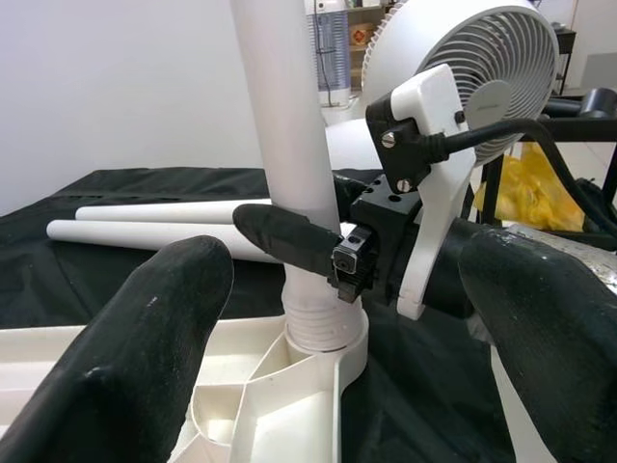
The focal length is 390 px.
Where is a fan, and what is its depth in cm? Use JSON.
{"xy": [497, 45], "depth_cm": 42.7}
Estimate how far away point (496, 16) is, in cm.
40.5
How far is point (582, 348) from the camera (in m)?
0.062
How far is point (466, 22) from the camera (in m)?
0.423
